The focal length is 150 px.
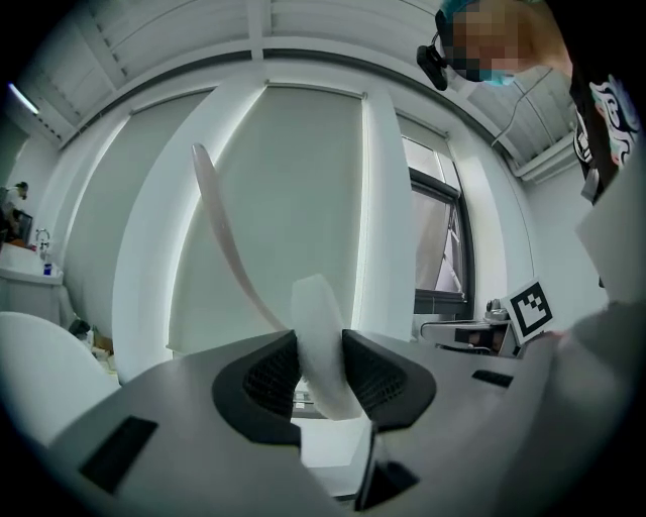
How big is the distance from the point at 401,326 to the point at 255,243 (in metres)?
0.596

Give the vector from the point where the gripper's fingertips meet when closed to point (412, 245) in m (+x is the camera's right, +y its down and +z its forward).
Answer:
(0.280, -0.092, 0.341)

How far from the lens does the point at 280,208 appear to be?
613mm

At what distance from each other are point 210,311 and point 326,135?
1.020 meters

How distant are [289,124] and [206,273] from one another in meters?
0.878

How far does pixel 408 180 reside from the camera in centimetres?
49.6

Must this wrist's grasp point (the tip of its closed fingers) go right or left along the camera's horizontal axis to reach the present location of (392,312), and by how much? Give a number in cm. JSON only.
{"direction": "right", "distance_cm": 19.9}

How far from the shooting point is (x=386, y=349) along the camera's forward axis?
70mm

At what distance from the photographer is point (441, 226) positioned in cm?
98.8

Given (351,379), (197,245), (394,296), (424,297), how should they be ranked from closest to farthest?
(351,379)
(394,296)
(197,245)
(424,297)

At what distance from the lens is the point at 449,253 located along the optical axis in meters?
0.937

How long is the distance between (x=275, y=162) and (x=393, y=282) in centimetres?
72.2

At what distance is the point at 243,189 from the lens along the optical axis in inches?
23.86

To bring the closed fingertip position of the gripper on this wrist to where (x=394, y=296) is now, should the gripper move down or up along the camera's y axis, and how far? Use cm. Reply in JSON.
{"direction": "down", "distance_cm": 6.3}

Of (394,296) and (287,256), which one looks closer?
(394,296)

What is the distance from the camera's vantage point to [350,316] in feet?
1.915

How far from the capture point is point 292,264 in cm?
58.7

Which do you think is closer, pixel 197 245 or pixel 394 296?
pixel 394 296

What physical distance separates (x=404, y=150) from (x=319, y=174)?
39.0cm

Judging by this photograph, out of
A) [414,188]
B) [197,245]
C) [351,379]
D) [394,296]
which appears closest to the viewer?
[351,379]

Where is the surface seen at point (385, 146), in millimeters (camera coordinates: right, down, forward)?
(261, -469, 534)

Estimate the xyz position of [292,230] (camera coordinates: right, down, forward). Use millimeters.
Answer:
(-125, -110, 606)

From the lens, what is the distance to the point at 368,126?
0.680 meters

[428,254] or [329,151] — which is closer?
[329,151]

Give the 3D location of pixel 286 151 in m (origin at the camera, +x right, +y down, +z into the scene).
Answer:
(-0.183, -0.526, 0.657)

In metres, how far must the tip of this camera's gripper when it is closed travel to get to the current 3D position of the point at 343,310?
0.505

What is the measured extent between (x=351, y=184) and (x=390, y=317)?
0.587m
